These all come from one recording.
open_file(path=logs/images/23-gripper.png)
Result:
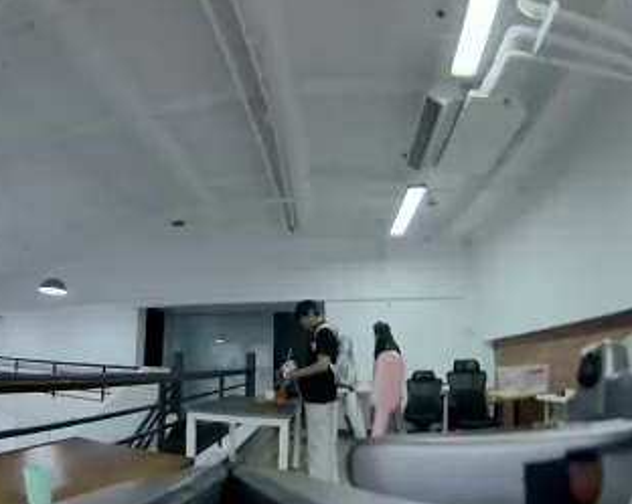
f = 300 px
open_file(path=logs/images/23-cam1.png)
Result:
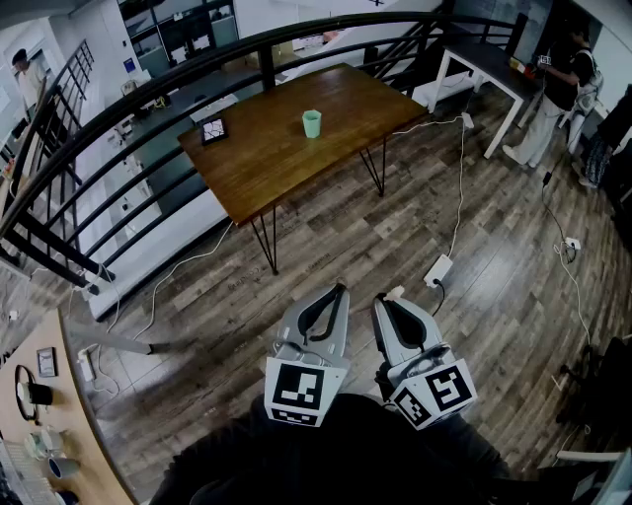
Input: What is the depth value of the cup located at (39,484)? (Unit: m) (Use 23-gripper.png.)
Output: 0.34 m.
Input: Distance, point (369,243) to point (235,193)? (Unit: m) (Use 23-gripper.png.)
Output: 2.39 m.
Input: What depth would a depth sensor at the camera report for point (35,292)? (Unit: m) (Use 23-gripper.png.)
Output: 4.70 m.
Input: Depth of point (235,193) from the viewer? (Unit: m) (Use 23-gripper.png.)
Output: 4.39 m.
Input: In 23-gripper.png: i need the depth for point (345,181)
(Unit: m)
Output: 4.32 m.
